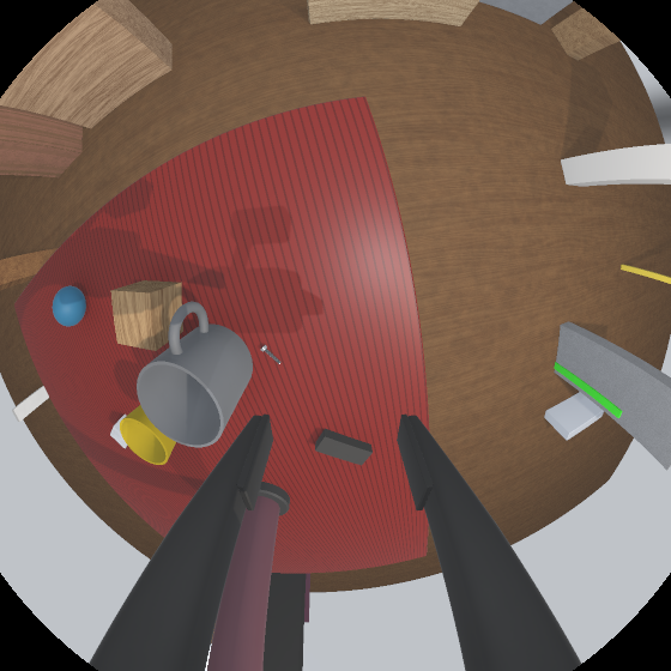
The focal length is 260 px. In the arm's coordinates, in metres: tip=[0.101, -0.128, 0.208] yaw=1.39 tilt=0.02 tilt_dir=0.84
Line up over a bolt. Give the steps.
Bolt: pixel (264, 349)
Going straight down, the gripper lands at: (331, 312)
Offset right in the image: about -0.072 m
Offset up in the image: about -0.038 m
Image right, in the arm's axes = (cos(yaw), sin(yaw)) = (cos(1.39), sin(1.39)) = (0.180, 0.984)
Image up, in the arm's axes = (-sin(yaw), cos(yaw)) = (-0.984, 0.180)
Move = offset right * image right + offset up * image up = -0.072 * (0.180, 0.984) + (-0.038) * (-0.984, 0.180) = (0.024, -0.078) m
Goal = tip + move = (0.101, -0.128) + (0.024, -0.078) = (0.125, -0.206) m
Distance to move = sqrt(0.024^2 + (-0.078)^2) = 0.082 m
Lined up to begin with (within 0.02 m)? 0.082 >= 0.02, so no
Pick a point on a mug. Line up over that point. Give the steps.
Mug: pixel (181, 393)
Going straight down, the gripper lands at: (331, 312)
Offset right in the image: about -0.171 m
Offset up in the image: about -0.080 m
Image right, in the arm's axes = (cos(yaw), sin(yaw)) = (cos(1.39), sin(1.39)) = (0.180, 0.984)
Image up, in the arm's axes = (-sin(yaw), cos(yaw)) = (-0.984, 0.180)
Move = offset right * image right + offset up * image up = -0.171 * (0.180, 0.984) + (-0.080) * (-0.984, 0.180) = (0.048, -0.183) m
Goal = tip + move = (0.101, -0.128) + (0.048, -0.183) = (0.149, -0.311) m
Distance to move = sqrt(0.048^2 + (-0.183)^2) = 0.189 m
Lined up to begin with (within 0.02 m)? 0.189 >= 0.02, so no
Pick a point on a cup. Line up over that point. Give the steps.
Cup: pixel (145, 439)
Going straight down, the gripper lands at: (331, 312)
Offset right in the image: about -0.219 m
Offset up in the image: about -0.122 m
Image right, in the arm's axes = (cos(yaw), sin(yaw)) = (cos(1.39), sin(1.39)) = (0.180, 0.984)
Image up, in the arm's axes = (-sin(yaw), cos(yaw)) = (-0.984, 0.180)
Move = offset right * image right + offset up * image up = -0.219 * (0.180, 0.984) + (-0.122) * (-0.984, 0.180) = (0.081, -0.237) m
Goal = tip + move = (0.101, -0.128) + (0.081, -0.237) = (0.182, -0.365) m
Distance to move = sqrt(0.081^2 + (-0.237)^2) = 0.250 m
Lined up to begin with (within 0.02 m)? 0.250 >= 0.02, so no
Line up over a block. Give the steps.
Block: pixel (343, 447)
Going straight down, the gripper lands at: (331, 312)
Offset right in the image: about 0.014 m
Offset up in the image: about -0.171 m
Image right, in the arm's axes = (cos(yaw), sin(yaw)) = (cos(1.39), sin(1.39)) = (0.180, 0.984)
Image up, in the arm's axes = (-sin(yaw), cos(yaw)) = (-0.984, 0.180)
Move = offset right * image right + offset up * image up = 0.014 * (0.180, 0.984) + (-0.171) * (-0.984, 0.180) = (0.171, -0.017) m
Goal = tip + move = (0.101, -0.128) + (0.171, -0.017) = (0.272, -0.145) m
Distance to move = sqrt(0.171^2 + (-0.017)^2) = 0.172 m
Lined up to begin with (within 0.02 m)? 0.172 >= 0.02, so no
